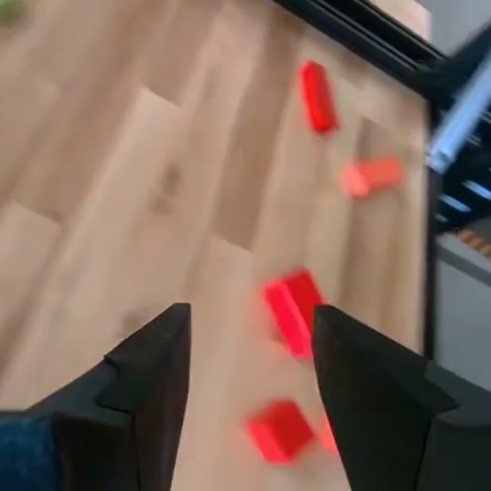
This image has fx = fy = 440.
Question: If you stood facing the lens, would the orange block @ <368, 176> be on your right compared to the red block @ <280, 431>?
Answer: no

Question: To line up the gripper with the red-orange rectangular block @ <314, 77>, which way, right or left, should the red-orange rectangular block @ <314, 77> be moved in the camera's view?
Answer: left

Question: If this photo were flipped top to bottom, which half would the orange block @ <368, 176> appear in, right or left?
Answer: right

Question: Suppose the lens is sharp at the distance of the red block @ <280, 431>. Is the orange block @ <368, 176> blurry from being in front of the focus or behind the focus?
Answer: behind the focus

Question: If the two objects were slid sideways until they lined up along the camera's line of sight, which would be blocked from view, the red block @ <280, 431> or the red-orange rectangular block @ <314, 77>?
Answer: the red-orange rectangular block

